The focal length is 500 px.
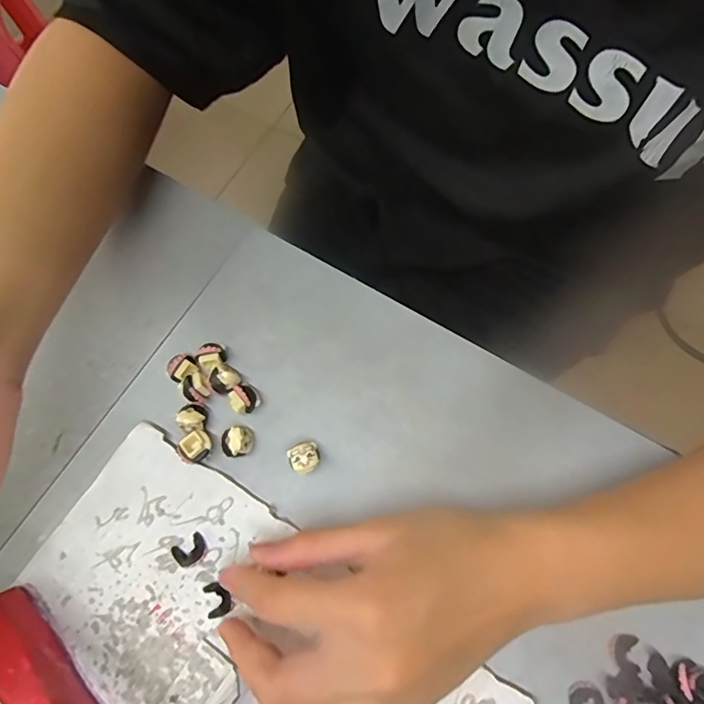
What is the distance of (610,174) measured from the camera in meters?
0.266

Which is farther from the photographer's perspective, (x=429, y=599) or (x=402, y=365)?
(x=402, y=365)

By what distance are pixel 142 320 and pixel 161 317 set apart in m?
0.011

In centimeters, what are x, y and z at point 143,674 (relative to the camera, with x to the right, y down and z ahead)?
(-9.8, 15.2, 23.4)

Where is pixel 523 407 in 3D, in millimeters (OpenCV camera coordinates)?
(95, 31, 277)

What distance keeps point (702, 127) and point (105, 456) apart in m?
0.328

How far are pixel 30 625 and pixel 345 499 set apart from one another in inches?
6.22

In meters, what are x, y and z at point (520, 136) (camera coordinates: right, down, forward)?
(0.098, -0.125, 0.288)

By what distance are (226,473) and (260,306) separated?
9.9 centimetres

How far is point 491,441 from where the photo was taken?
27.3 cm

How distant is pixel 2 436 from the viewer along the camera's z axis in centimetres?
21.3

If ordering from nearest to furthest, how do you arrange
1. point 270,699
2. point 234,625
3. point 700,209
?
point 270,699 < point 234,625 < point 700,209

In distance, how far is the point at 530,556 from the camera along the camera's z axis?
21.3 cm

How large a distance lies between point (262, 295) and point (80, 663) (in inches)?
8.17

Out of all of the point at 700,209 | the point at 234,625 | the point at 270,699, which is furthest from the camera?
the point at 700,209

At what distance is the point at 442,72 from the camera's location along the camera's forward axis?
28.6 centimetres

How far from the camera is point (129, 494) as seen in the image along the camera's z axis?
0.853 ft

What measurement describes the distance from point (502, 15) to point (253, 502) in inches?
10.98

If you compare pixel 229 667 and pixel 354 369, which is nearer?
pixel 229 667

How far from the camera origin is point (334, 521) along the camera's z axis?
25.8cm

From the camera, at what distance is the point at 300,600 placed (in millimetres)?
195

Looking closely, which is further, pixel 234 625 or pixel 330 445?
pixel 330 445

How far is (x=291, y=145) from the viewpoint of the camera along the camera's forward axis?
50.79 inches
